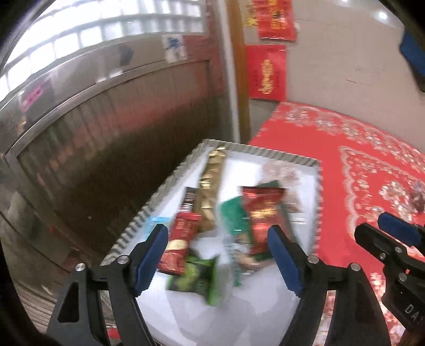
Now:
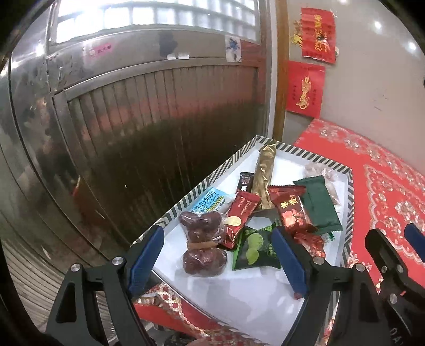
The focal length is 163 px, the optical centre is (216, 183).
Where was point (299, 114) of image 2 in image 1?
[264, 100]
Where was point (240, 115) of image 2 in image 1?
[197, 114]
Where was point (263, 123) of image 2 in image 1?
[226, 115]
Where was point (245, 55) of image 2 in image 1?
[190, 51]
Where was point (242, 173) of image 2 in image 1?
[187, 188]
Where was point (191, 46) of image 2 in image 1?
[121, 60]
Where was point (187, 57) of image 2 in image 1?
[120, 73]
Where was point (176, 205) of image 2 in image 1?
[120, 239]
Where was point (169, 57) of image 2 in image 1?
[98, 80]
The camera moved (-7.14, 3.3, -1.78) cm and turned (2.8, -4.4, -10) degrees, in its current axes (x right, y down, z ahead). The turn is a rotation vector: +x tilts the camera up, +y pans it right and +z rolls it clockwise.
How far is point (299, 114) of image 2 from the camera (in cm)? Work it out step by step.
In image 1: (264, 100)
Lens distortion: too large to triangulate
Depth by eye ≈ 66.7 cm
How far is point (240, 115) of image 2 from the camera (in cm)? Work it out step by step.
In image 1: (197, 114)
Lens distortion: too large to triangulate
Depth by eye ≈ 53.4 cm
